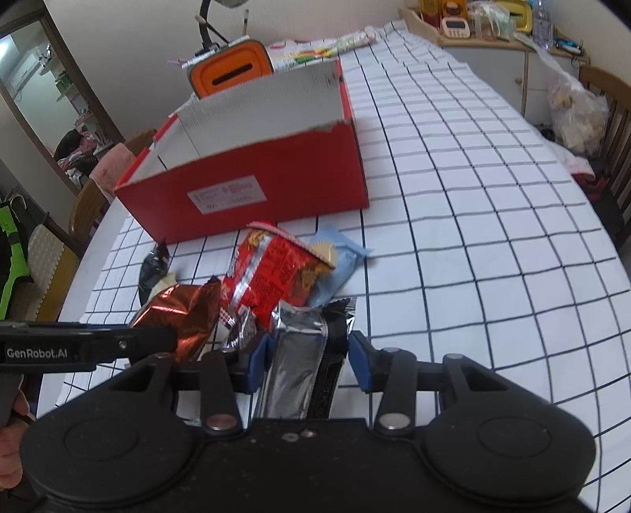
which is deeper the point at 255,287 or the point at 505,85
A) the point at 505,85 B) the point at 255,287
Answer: A
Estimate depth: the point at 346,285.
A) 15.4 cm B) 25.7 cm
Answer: B
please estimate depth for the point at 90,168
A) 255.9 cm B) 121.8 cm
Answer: A
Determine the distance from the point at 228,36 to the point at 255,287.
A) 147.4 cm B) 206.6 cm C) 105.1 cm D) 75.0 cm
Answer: C
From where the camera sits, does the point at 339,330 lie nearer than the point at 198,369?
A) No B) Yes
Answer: A
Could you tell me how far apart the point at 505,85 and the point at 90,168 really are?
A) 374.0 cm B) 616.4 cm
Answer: A
